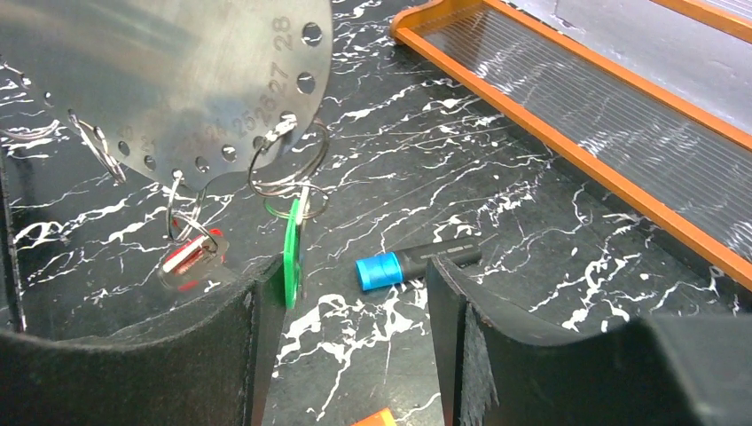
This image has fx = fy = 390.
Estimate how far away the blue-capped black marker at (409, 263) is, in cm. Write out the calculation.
Actual size ~ 10.4 cm
Opposite edges: (359, 276), (478, 246)
Size in the image = sqrt((478 - 359)**2 + (276 - 246)**2) = 123 px
Depth = focal length * actual size / size in the image = 390 * 10.4 / 123 = 33.0 cm
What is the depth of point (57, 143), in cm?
39.8
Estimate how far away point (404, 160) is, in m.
0.40
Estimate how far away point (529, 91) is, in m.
0.47
